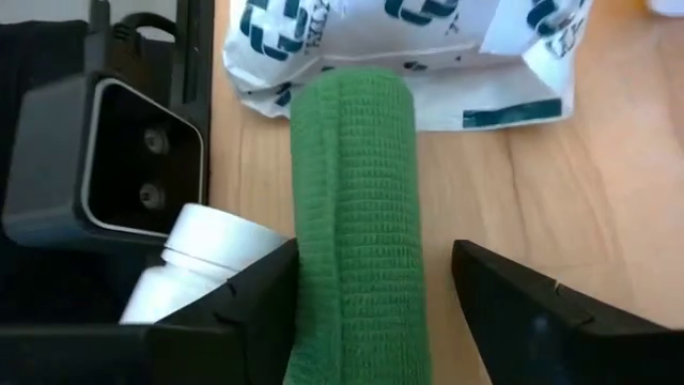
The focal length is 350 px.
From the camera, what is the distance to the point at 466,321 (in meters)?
0.10

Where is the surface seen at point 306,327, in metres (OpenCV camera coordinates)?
(-0.010, 0.034, 0.088)

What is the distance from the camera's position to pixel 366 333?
0.08 meters

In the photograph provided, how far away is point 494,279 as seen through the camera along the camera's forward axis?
3.15 inches

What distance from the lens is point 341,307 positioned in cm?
8.2

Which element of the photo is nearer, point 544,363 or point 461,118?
point 544,363

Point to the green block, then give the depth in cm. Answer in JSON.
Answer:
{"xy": [357, 224], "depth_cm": 8.4}

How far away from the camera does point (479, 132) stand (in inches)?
4.29

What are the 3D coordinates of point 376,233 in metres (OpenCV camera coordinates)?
(0.008, 0.010, 0.084)

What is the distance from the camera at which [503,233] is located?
102 mm

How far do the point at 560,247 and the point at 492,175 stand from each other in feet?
0.09

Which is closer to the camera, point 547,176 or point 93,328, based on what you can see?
point 93,328

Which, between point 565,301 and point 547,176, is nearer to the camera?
point 565,301

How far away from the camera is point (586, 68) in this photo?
106 millimetres

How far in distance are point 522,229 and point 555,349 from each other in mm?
46

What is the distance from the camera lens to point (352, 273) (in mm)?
83

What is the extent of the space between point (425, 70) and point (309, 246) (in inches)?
2.60

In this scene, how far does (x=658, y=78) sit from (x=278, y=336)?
129 mm
